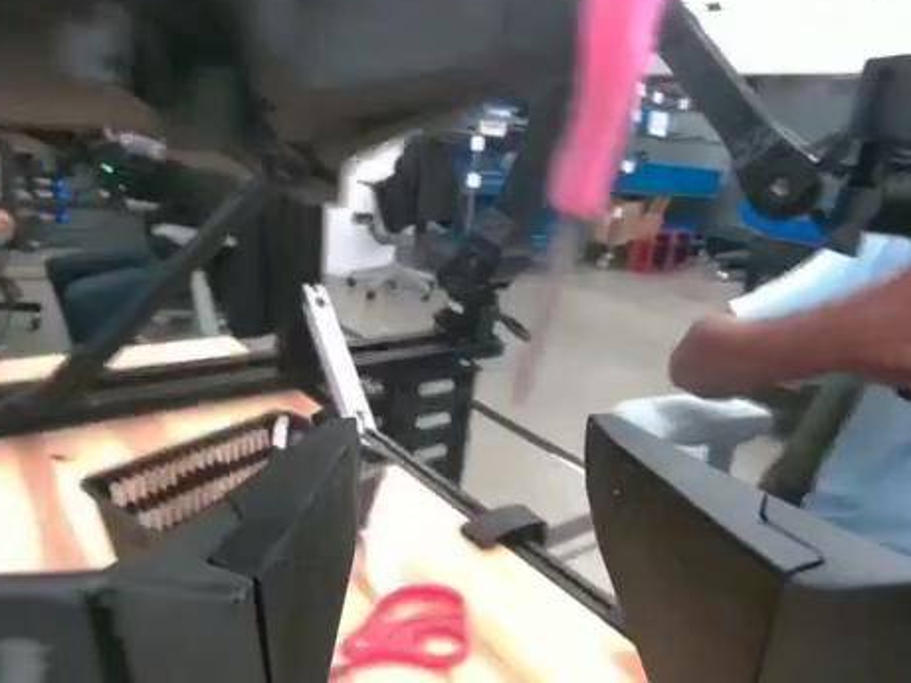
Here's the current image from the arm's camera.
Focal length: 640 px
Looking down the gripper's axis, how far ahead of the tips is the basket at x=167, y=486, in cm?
24 centimetres.
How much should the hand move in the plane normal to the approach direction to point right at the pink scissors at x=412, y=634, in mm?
Left: 17 millimetres, down: 207 millimetres.
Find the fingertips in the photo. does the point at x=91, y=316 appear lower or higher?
Higher.
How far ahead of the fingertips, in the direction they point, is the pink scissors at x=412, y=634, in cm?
16 centimetres.
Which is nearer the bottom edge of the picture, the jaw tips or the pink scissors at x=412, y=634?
The pink scissors at x=412, y=634.
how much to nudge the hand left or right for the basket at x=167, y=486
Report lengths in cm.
Left: 17 centimetres.
